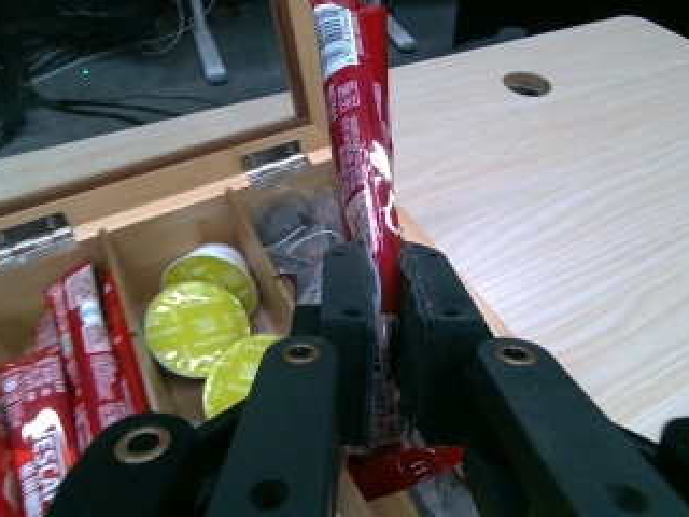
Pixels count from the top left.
- distance from camera to the red stick sachet @ (358, 138)? Use centimetres. Just the number.
= 11.4
- Find out if point (268, 240) is farther than 40 centimetres from the camera
(yes/no)
= no
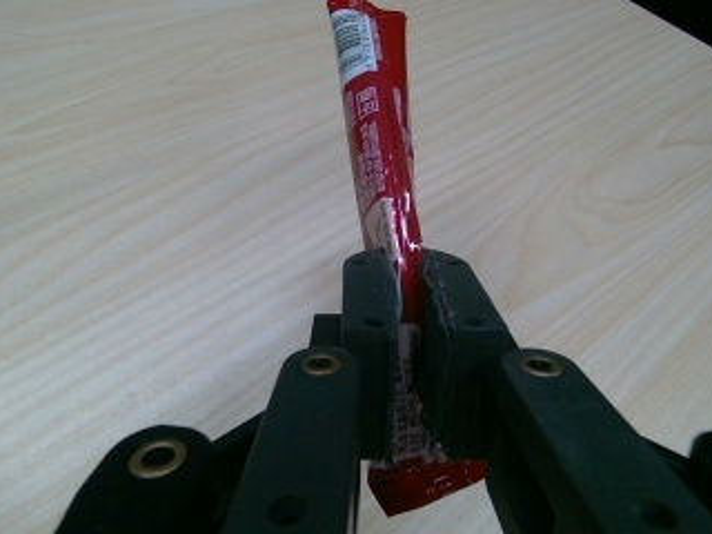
- distance from camera to the sachet @ (379, 143)? Use centimetres. Just the number.
= 11.4
- Find out if point (448, 341) is farther than 10 centimetres from the camera
(yes/no)
= no
